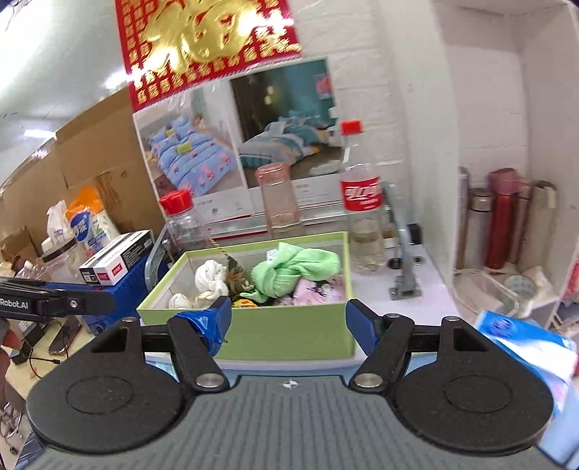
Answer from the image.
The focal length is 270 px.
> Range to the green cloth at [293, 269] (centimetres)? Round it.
Roughly 36 cm.
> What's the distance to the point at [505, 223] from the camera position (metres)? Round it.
It's about 0.46 m away.
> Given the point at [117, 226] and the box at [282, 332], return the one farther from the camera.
The point at [117, 226], by depth.
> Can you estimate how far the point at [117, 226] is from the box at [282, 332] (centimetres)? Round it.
I'd say 57 cm.
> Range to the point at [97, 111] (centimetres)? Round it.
Estimated at 47 cm.
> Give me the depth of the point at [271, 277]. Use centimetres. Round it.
The point at [271, 277] sits about 35 cm away.
